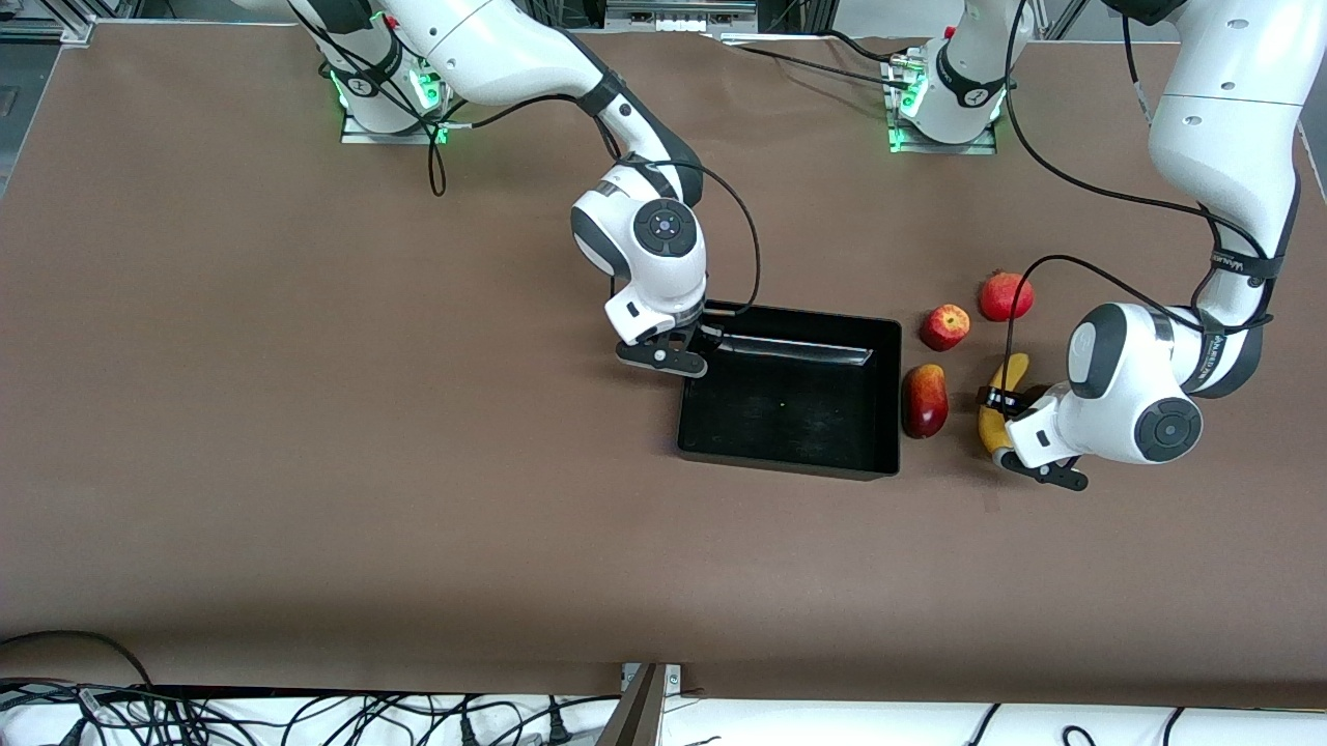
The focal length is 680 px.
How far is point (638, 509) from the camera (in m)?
1.041
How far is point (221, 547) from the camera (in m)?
1.024
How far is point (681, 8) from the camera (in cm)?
216.1
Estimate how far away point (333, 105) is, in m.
1.278
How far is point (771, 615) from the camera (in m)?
0.994
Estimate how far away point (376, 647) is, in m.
0.978
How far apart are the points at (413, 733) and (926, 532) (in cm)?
79.8
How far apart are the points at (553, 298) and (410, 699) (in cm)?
64.7
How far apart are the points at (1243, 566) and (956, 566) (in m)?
0.429
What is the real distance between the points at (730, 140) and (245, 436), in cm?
96.9
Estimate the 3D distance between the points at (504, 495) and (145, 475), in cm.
56.2
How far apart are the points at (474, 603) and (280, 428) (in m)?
0.427
